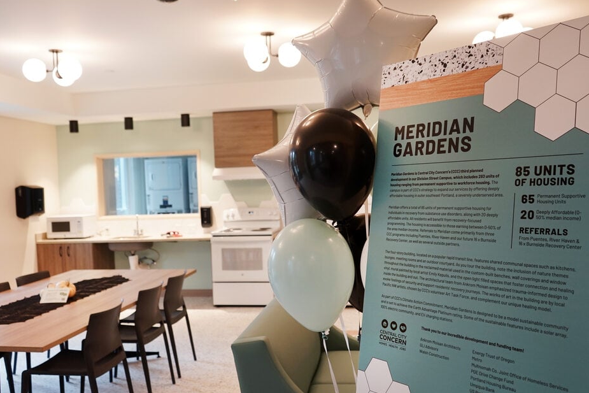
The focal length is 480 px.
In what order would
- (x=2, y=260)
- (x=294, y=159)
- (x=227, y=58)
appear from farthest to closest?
(x=2, y=260) > (x=227, y=58) > (x=294, y=159)

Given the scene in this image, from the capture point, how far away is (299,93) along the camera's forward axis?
18.4 feet

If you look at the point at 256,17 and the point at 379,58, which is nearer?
the point at 379,58

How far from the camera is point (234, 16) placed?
3446 millimetres

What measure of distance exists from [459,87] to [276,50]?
3573 millimetres

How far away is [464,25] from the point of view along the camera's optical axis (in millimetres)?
3831

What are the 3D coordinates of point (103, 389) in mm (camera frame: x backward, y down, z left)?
(-3486, 1422, 1408)

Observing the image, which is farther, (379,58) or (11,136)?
(11,136)

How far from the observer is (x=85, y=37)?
383 centimetres

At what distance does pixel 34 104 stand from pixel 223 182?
2378mm

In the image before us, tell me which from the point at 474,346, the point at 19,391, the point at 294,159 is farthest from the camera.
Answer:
the point at 19,391

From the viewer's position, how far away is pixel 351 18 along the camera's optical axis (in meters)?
1.36

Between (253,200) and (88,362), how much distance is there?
3.87 metres

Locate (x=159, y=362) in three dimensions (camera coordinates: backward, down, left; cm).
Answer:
(-401, 140, 114)

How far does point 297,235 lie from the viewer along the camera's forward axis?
4.24 ft

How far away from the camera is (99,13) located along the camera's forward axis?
130 inches

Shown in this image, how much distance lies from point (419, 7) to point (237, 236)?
329 cm

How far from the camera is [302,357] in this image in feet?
7.85

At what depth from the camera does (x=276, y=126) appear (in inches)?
246

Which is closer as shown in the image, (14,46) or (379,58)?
(379,58)

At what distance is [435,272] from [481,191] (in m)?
0.20

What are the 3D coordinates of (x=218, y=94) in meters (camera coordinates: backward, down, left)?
(-5.77, -1.23, 0.92)

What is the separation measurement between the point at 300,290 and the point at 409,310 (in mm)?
310
